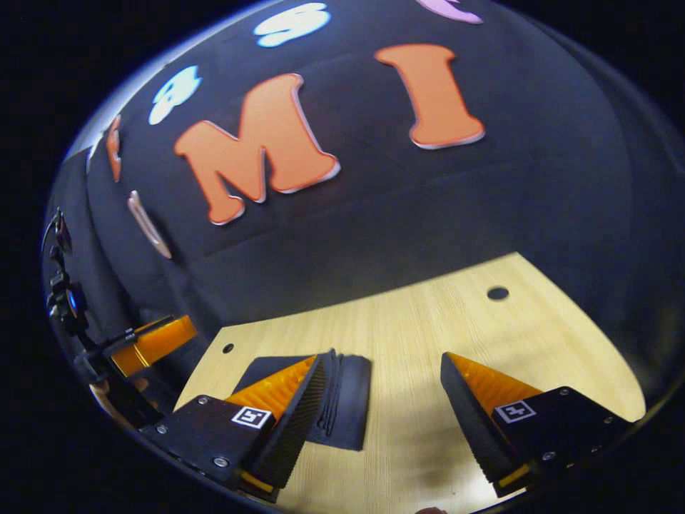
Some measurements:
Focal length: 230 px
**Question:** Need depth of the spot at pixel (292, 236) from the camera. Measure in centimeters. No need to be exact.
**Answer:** 54

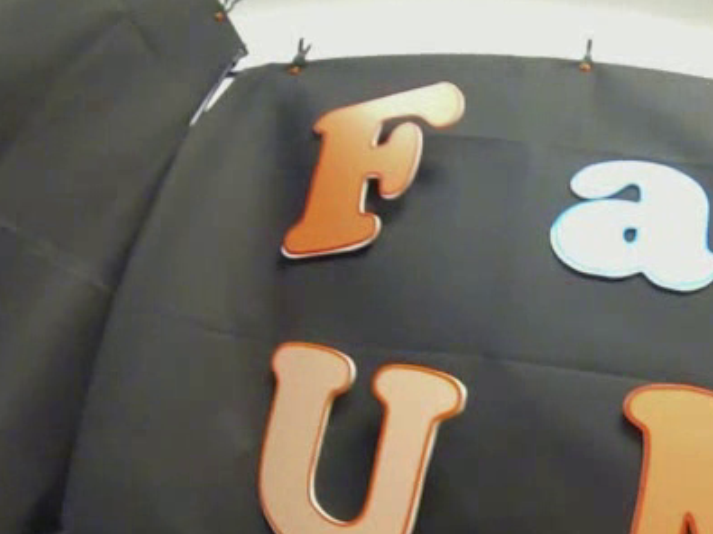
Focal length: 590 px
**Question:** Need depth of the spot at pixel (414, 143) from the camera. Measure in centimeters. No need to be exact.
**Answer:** 100

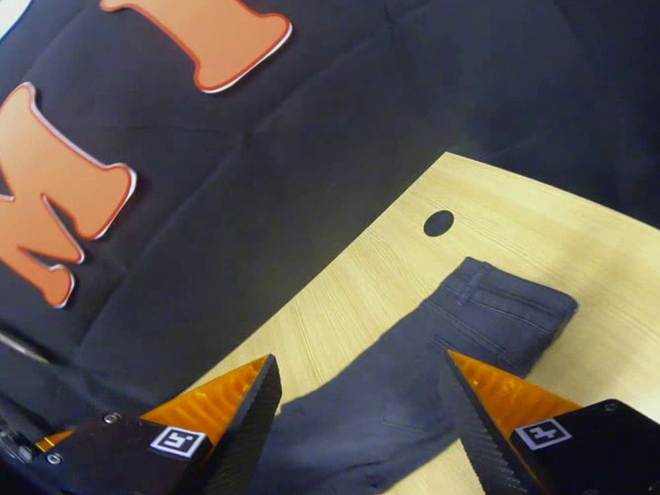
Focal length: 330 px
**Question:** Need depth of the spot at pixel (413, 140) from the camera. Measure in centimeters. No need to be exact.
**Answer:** 57

